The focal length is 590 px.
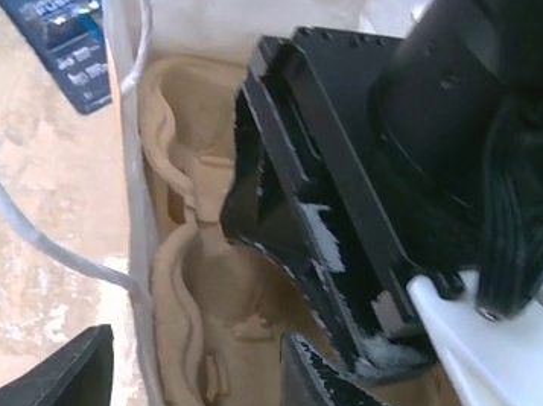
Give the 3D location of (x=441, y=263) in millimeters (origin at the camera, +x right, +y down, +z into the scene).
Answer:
(37, 13, 131)

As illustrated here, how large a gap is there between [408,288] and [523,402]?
0.032 metres

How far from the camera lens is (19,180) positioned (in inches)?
19.08

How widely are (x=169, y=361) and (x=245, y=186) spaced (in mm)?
69

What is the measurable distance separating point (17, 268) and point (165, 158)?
0.865ft

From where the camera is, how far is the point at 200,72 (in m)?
0.293

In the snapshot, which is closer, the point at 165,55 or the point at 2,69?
the point at 165,55

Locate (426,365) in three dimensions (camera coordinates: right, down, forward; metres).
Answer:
(0.037, 0.039, 0.142)

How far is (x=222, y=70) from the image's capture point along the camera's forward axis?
0.301 meters

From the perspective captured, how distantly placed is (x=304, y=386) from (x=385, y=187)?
0.053 meters

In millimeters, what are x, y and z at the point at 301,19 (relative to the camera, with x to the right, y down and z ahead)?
(14, -87, 289)

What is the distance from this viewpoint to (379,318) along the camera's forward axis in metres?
0.142

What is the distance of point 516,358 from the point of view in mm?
117

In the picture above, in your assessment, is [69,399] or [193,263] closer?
[69,399]

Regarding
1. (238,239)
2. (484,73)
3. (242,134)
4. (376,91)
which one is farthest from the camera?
(238,239)

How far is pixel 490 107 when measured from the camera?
4.90 inches

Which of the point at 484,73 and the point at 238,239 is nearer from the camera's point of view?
the point at 484,73

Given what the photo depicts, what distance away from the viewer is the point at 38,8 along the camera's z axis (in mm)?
557

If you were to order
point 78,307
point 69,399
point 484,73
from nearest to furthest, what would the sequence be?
point 69,399
point 484,73
point 78,307

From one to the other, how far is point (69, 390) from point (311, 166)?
0.086 m

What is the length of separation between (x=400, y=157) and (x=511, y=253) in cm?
3.3

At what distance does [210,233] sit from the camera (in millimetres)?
241

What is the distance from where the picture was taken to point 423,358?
14.1 centimetres
